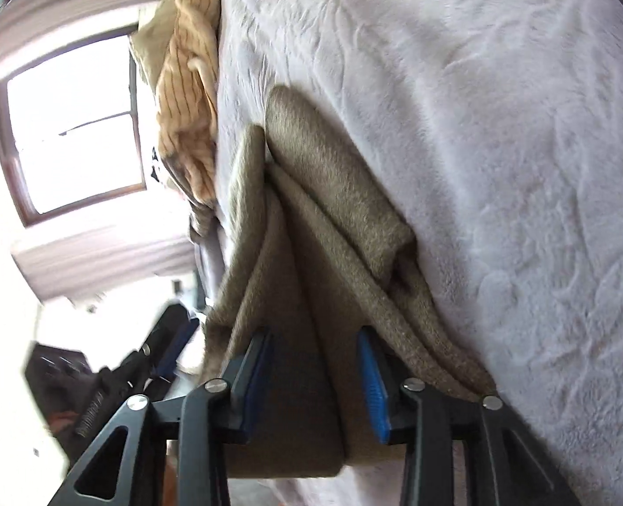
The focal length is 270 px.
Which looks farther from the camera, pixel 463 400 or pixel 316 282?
pixel 316 282

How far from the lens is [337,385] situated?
0.115 metres

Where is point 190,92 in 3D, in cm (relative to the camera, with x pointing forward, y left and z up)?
(39.0, 21.9, 29.4)

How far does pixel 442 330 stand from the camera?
0.268ft

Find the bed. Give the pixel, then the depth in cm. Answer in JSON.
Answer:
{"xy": [496, 186], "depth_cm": 6.0}

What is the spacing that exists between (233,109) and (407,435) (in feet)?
1.121

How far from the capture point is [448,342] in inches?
3.09

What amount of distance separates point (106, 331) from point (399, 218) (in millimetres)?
2216

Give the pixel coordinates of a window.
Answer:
(74, 129)

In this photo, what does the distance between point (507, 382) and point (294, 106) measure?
0.158 meters

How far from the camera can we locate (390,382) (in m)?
0.073

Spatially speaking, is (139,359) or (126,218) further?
(126,218)

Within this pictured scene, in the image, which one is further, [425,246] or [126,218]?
[126,218]

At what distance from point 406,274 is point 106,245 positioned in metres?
2.218

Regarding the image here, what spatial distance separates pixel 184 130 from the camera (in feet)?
1.359

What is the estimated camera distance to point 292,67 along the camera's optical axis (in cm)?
14.6

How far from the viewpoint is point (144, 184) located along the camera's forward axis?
1915 millimetres

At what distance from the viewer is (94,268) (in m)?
1.563

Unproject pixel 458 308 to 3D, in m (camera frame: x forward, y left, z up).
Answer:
(0.080, -0.050, -0.018)
